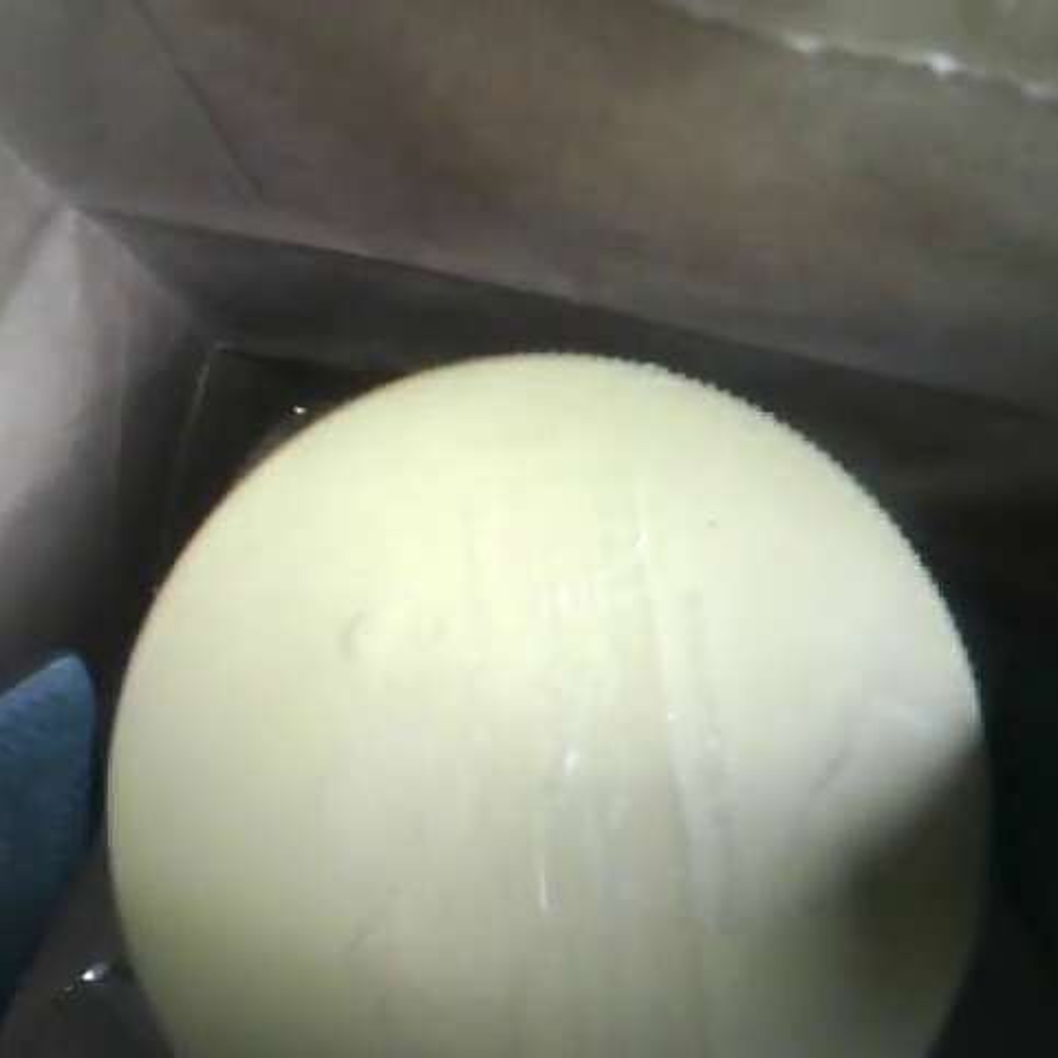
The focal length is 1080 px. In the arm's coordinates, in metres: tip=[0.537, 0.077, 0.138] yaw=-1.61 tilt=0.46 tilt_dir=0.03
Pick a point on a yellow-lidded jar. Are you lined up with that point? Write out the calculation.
Yellow-lidded jar: pixel (549, 730)
Spot straight below the gripper: (538, 789)
Offset right in the image ≈ 0.000 m
Offset up in the image ≈ 0.013 m
Image right, in the arm's axes = (cos(yaw), sin(yaw)) = (cos(-1.61), sin(-1.61)) = (-0.039, -0.999)
Image up, in the arm's axes = (-sin(yaw), cos(yaw)) = (0.999, -0.039)
Move = offset right × image right + offset up × image up = 0.000 × (-0.039, -0.999) + 0.013 × (0.999, -0.039) = (0.013, -0.001) m
Target = tip + move = (0.537, 0.077) + (0.013, -0.001) = (0.550, 0.076) m
Distance to move = √(0.013² + (-0.001)²) = 0.013 m
Lined up (within 0.02 m)? 0.013 < 0.02, so yes
